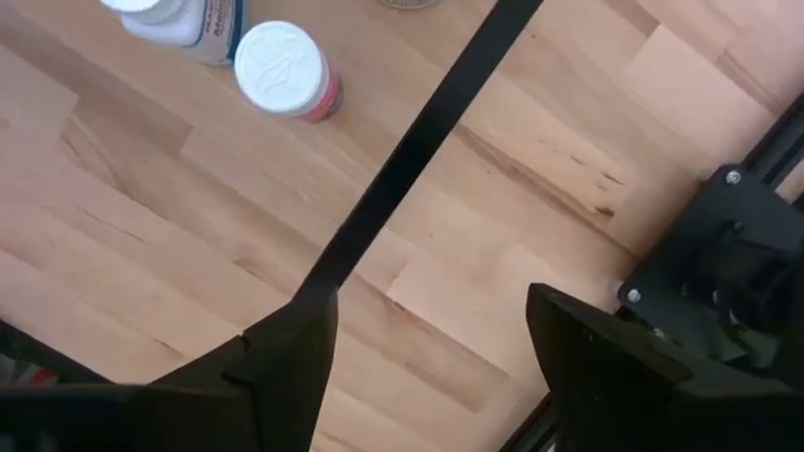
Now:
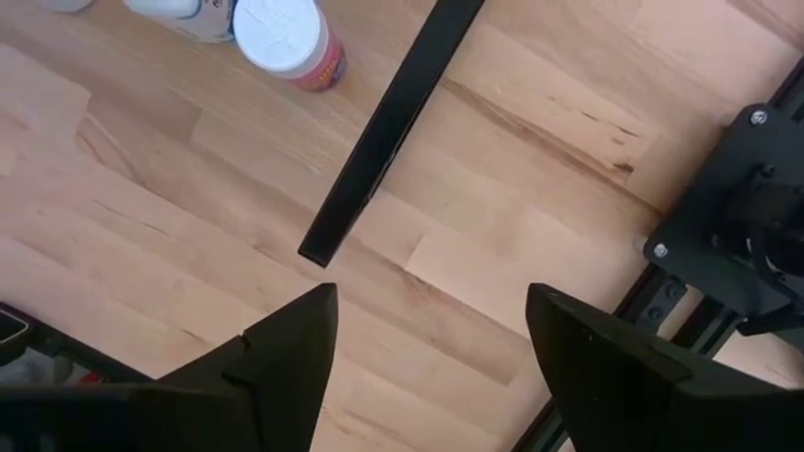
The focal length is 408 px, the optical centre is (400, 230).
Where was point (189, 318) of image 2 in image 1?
[164, 329]
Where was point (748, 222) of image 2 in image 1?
[716, 276]
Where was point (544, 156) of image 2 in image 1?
[530, 195]
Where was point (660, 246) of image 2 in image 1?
[633, 291]
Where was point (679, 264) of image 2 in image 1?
[649, 309]
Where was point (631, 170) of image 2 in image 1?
[611, 214]
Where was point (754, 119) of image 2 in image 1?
[729, 179]
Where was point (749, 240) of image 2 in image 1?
[715, 293]
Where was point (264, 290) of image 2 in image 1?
[244, 306]
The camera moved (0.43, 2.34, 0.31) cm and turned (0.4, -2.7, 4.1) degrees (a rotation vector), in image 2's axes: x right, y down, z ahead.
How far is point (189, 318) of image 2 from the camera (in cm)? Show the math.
Same point in image 1: (164, 329)
Lens distortion: small
Corrected for the turn = (164, 329) rotated by (-0.4, 2.7, -4.1) degrees = (196, 345)
Parallax in y = 345 − 318 = 27 px
Pixels from centre = 345 − 230 = 115 px
Depth = (focal length × move down − pixels from centre × move ahead) ÷ parallax = (408 × 2.34 − 115 × 0.31) ÷ 27 = (954.72 − 35.65) ÷ 27 = 919.07 ÷ 27 = 34.0 cm
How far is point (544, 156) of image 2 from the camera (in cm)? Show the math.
Same point in image 1: (530, 195)
Lens distortion: small
Corrected for the turn = (530, 195) rotated by (-0.4, 2.7, -4.1) degrees = (549, 187)
Parallax in y = 187 − 156 = 31 px
Pixels from centre = 187 − 230 = -43 px
Depth = (focal length × move down − pixels from centre × move ahead) ÷ parallax = (408 × 2.34 − (-43) × 0.31) ÷ 31 = (954.72 − (-13.33)) ÷ 31 = 968.05 ÷ 31 = 31.2 cm
